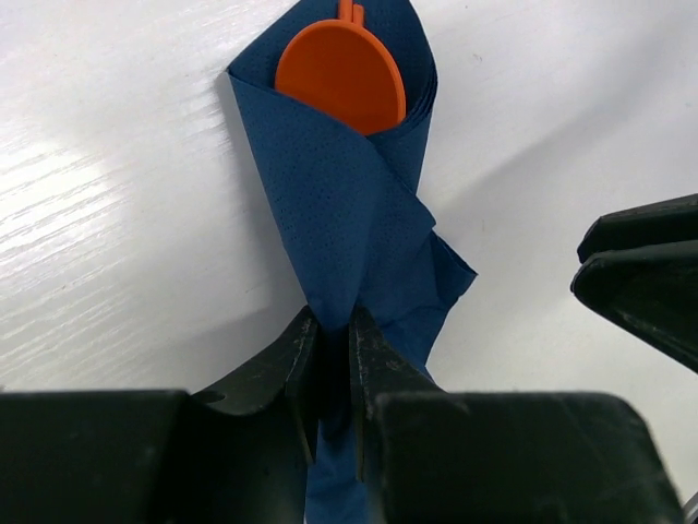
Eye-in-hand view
How far back is the surface at (652, 360) relative to the surface at (65, 195), as seen by the camera? (Unit: millimetres)
Answer: 138 mm
